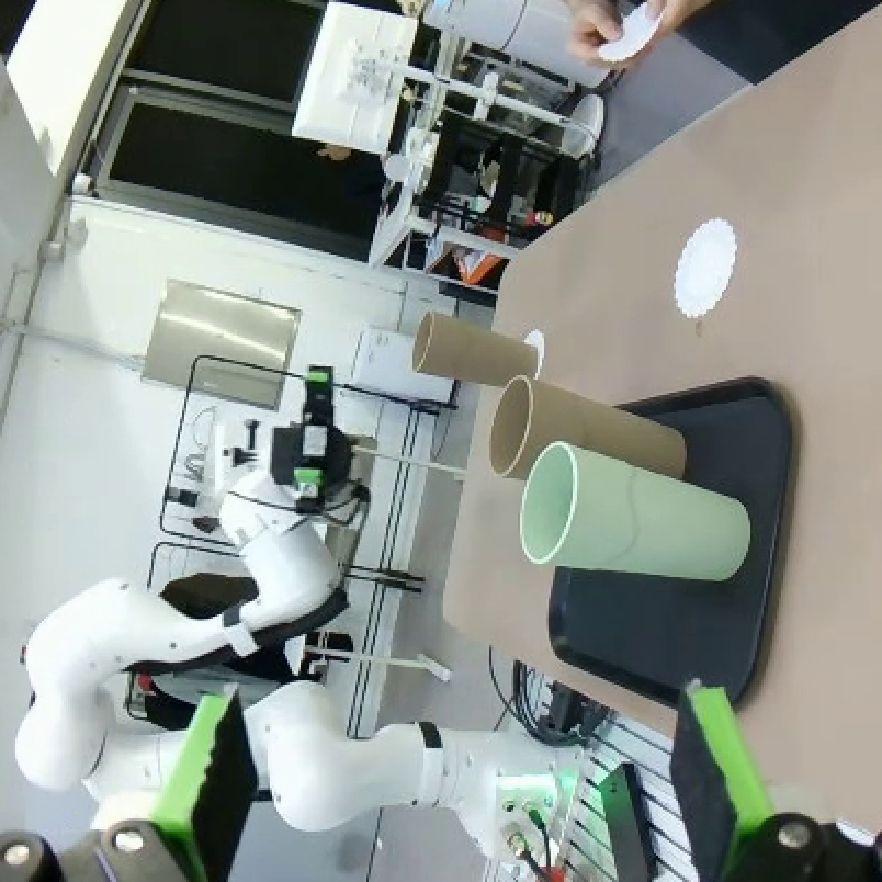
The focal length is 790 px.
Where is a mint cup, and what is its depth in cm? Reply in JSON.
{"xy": [597, 514], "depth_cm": 51.0}
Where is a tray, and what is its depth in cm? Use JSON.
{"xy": [650, 635], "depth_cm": 66.4}
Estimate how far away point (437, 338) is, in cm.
100.5
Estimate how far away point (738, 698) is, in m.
0.525
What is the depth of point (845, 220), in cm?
50.7
